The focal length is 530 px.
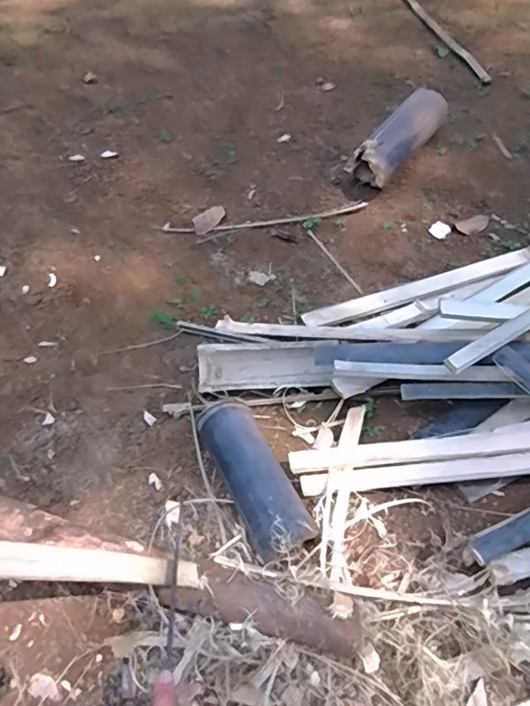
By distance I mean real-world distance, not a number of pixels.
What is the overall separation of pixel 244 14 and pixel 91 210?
41.71 inches

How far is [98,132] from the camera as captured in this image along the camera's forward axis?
1.405m

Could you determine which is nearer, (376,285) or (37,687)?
(37,687)

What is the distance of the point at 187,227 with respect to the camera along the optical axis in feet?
3.795

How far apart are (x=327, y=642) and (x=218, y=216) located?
864 millimetres

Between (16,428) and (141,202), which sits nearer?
(16,428)

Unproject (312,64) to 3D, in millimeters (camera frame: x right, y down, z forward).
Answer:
(144, -865, 1578)

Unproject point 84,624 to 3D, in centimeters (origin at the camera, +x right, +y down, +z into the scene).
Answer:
(-23.2, 35.0, 67.8)

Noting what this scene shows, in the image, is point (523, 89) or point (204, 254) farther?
point (523, 89)

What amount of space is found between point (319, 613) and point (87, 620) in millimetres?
299

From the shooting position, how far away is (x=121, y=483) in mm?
799

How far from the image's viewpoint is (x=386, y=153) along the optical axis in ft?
3.851

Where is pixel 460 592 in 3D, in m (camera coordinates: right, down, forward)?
(0.254, 0.312, 0.686)

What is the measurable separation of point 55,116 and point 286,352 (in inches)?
40.16

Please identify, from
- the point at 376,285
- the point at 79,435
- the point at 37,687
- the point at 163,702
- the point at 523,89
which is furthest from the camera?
the point at 523,89

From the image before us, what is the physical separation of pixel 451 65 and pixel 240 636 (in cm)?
158.3

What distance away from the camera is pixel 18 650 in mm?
659

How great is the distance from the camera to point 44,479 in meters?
0.809

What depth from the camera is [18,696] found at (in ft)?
2.061

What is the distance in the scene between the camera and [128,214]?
1195mm

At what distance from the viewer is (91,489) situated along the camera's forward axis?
2.600 feet

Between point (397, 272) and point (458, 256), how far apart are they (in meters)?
0.150

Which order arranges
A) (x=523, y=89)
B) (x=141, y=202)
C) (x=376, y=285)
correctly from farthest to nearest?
(x=523, y=89) > (x=141, y=202) > (x=376, y=285)
